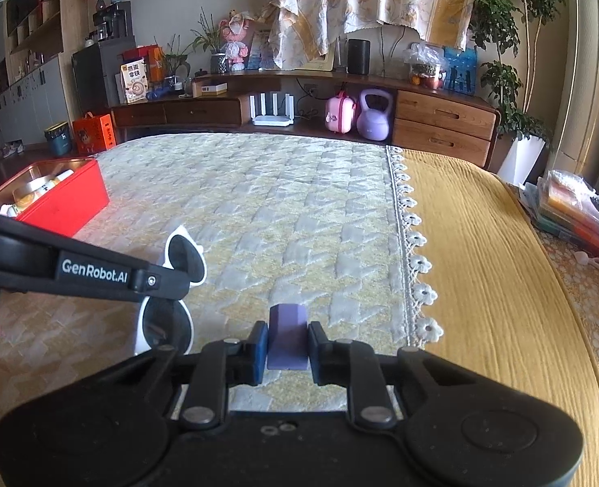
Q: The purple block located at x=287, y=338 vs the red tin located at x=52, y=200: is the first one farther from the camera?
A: no
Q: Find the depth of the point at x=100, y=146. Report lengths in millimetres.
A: 1841 millimetres
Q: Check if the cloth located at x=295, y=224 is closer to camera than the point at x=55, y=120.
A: yes
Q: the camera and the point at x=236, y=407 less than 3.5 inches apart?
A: no
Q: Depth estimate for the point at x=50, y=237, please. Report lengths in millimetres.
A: 67 millimetres
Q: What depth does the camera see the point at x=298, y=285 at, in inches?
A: 8.6 inches
